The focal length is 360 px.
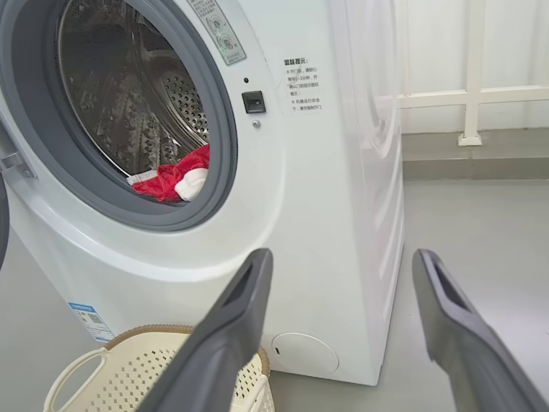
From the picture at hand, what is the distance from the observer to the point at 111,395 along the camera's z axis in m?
0.60

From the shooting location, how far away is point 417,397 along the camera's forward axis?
20.92 inches

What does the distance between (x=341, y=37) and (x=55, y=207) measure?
53.1 centimetres

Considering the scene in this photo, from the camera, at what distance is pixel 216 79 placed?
399 mm

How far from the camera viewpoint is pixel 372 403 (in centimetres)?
54.4

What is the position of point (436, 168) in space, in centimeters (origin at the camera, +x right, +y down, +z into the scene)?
(54.6, -13.0, 115.0)

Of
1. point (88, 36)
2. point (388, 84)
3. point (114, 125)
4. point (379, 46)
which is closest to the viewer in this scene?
point (379, 46)

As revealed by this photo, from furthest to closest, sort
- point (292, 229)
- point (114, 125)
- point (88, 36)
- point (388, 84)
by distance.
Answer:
1. point (114, 125)
2. point (88, 36)
3. point (388, 84)
4. point (292, 229)

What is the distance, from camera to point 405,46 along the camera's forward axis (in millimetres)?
1187

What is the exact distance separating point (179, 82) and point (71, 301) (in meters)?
0.52

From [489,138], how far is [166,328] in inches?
47.63

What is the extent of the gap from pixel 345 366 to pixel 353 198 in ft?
1.00

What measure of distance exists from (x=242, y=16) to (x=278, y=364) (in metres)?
0.51

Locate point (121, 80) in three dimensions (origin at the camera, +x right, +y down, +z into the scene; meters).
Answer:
(-0.322, -0.266, 0.830)

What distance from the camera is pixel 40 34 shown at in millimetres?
526

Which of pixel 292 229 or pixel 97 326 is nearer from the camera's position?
pixel 292 229

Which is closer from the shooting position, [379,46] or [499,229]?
[379,46]

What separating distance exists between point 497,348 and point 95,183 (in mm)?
623

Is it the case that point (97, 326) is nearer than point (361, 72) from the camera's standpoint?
No

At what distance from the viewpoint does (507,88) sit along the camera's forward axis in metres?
1.10

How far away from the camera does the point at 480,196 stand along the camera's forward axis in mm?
1014

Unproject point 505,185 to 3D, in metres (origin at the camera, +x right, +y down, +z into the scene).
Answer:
(0.727, -0.068, 1.030)

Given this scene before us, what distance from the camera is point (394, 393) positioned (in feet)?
1.80
